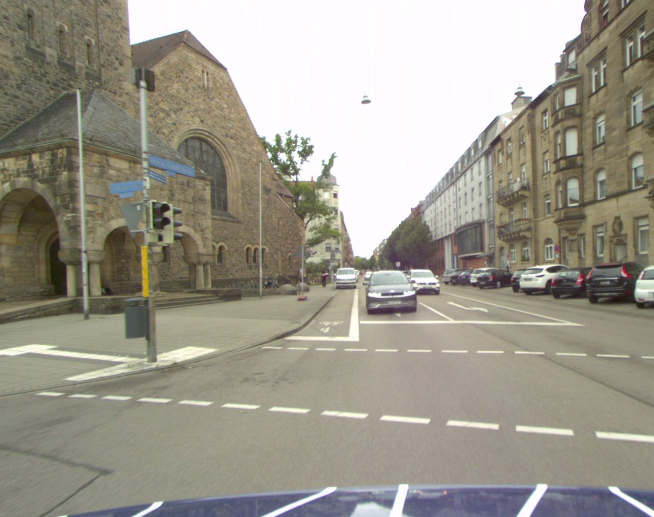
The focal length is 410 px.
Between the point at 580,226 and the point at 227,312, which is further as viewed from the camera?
the point at 580,226

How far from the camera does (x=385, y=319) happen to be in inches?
562

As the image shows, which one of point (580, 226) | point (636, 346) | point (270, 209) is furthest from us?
point (270, 209)

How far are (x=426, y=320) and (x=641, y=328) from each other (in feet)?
20.7

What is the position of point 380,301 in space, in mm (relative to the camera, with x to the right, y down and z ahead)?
(2061, 1564, 14700)

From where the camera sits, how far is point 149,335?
8826 mm

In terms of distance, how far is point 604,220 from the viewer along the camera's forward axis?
77.4 feet

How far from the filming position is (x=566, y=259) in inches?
1137

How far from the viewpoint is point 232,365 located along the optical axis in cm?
893

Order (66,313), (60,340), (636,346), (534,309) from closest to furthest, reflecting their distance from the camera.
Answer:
1. (636,346)
2. (60,340)
3. (534,309)
4. (66,313)

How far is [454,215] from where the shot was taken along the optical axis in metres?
66.4

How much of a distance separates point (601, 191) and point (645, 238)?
16.9 ft

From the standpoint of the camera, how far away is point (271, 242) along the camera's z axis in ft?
133

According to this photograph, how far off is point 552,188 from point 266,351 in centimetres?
2983

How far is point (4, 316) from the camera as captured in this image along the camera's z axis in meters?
15.9

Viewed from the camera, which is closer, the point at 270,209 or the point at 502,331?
the point at 502,331

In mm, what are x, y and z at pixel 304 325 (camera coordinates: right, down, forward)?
(-551, 2169, 13488)

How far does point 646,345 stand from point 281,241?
38.0 metres

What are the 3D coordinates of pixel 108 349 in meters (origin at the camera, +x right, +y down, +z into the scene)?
(-5.14, 2.26, 11.14)

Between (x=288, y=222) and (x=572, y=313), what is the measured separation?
34.2 meters

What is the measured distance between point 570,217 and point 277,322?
76.2 ft

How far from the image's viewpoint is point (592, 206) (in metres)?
25.0

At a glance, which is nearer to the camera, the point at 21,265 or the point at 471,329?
the point at 471,329
